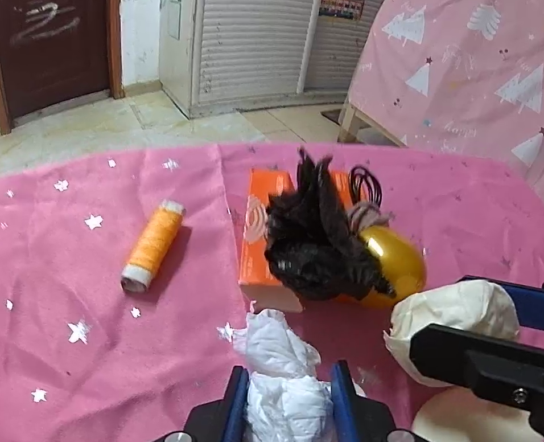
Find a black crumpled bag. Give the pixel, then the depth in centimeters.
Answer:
(315,254), 13.4 centimeters

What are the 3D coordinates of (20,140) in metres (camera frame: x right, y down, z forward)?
(-1.522, -0.572, 1.706)

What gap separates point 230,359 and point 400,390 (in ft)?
0.266

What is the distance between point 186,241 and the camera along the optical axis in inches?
7.71

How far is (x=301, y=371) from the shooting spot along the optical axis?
0.112 meters

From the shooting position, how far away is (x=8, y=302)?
14.9cm

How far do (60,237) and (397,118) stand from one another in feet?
5.160

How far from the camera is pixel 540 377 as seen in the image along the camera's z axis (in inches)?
2.62

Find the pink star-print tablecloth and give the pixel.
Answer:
(59, 346)

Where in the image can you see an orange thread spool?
[153, 249]

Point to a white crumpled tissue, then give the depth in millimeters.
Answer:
(287,414), 93 millimeters

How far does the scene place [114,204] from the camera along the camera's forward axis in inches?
8.40

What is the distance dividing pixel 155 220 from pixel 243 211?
0.057 metres

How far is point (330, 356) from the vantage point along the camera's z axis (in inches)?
5.97

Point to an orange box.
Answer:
(258, 243)

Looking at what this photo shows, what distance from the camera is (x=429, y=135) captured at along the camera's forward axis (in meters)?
1.390

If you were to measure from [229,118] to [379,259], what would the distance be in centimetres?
196.7

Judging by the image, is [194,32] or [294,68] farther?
[294,68]

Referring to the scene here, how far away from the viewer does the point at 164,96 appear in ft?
7.157

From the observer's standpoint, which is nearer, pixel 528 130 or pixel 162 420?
pixel 162 420

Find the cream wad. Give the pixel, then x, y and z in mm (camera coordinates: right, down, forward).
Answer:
[452, 309], at (58, 27, 100)

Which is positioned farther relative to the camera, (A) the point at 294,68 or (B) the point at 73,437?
(A) the point at 294,68

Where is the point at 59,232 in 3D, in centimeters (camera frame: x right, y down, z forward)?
(-13.2, 0.1, 19.0)
